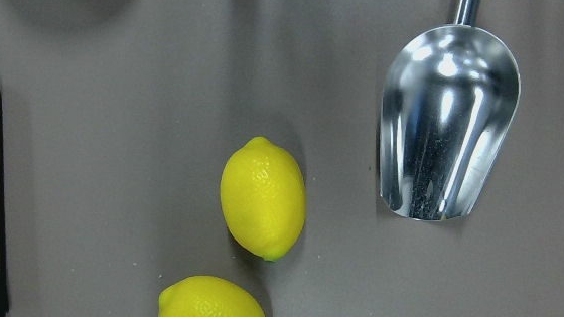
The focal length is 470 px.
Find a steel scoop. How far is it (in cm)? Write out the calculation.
Pixel: (452, 87)
Edge pixels: (397, 57), (515, 105)
Size in the image = √((515 − 397)² + (105 − 57)²) = 127 px
Real size ≈ 9.2 cm
Depth = focal length × real size / size in the image = 470 × 9.2 / 127 = 34.0 cm
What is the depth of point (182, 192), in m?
0.395
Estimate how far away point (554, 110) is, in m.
0.371
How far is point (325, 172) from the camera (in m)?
0.386
